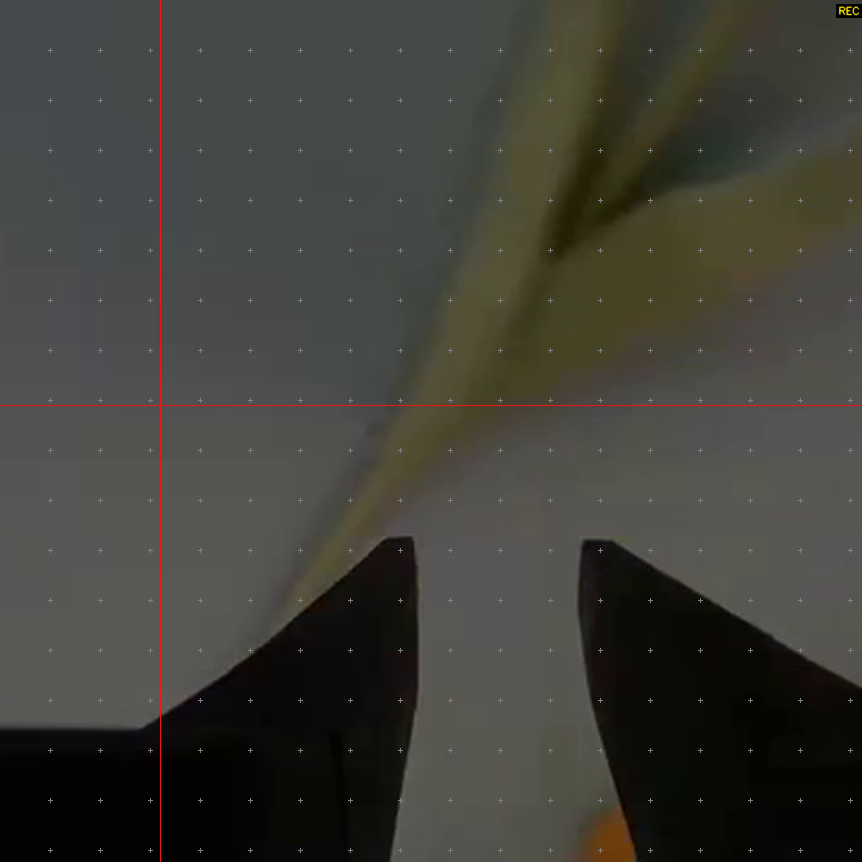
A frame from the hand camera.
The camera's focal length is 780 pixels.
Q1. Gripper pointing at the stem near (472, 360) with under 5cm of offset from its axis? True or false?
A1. true

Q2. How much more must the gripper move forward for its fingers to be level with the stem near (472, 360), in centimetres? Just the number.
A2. 3.4

